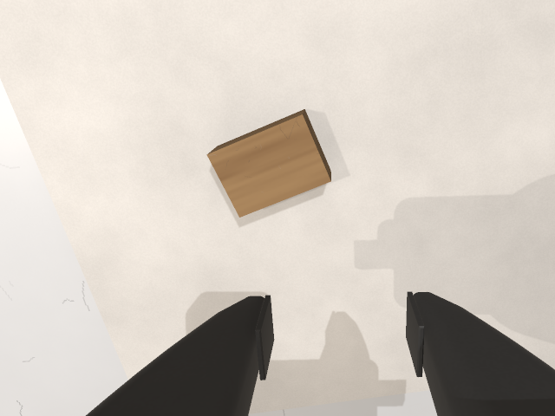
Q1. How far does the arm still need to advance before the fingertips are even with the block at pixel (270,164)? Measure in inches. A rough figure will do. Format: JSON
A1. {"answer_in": 3}

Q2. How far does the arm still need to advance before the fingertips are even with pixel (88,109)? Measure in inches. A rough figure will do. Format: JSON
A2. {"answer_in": 4}

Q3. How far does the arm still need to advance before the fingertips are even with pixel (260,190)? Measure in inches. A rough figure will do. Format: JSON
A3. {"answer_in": 3}

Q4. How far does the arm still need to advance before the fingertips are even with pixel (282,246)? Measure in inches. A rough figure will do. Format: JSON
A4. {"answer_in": 4}

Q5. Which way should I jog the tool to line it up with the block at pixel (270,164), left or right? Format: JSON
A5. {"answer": "left"}

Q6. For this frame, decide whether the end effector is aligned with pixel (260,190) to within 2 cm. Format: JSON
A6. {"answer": false}

